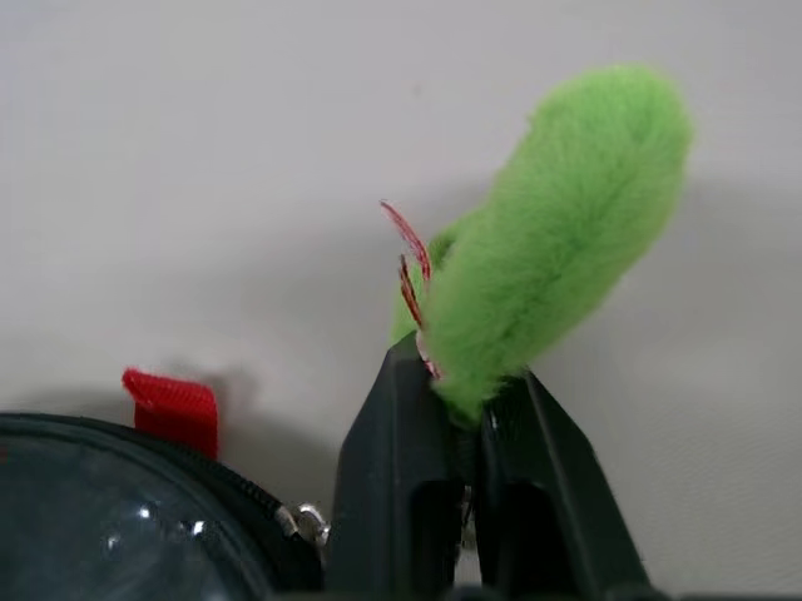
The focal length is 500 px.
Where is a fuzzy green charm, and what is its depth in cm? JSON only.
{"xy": [583, 197], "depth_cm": 6.0}
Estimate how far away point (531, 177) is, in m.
0.063
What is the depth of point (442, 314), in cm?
6.7
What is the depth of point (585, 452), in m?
0.062
